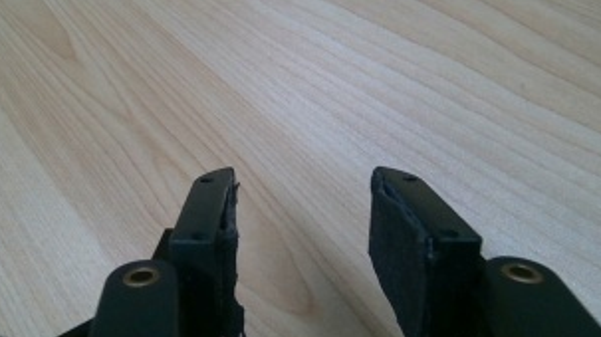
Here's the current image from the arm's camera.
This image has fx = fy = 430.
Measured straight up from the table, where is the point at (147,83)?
It's 0.0 centimetres up.

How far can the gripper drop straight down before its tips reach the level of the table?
The drop is 2.9 centimetres.

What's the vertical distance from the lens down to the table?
It's 13.2 centimetres up.

